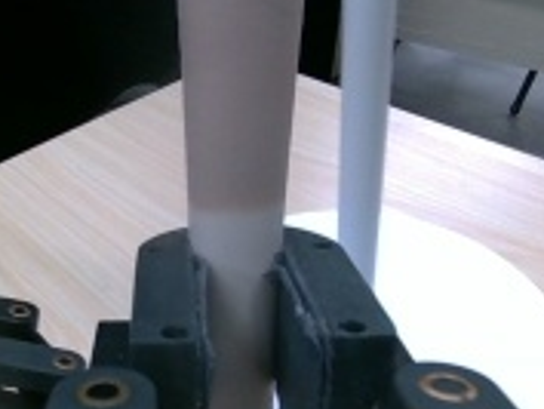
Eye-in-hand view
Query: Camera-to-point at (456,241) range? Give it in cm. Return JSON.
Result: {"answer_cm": 41.3}
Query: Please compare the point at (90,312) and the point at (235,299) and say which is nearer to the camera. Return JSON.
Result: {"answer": "point at (235,299)"}
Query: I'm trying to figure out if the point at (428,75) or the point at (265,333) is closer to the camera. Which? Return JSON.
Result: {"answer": "point at (265,333)"}
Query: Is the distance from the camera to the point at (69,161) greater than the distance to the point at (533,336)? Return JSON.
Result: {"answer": true}
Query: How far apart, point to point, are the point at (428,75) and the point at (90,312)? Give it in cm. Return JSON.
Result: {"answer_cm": 165.8}
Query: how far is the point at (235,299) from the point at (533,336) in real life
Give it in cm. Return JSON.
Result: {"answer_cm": 29.9}
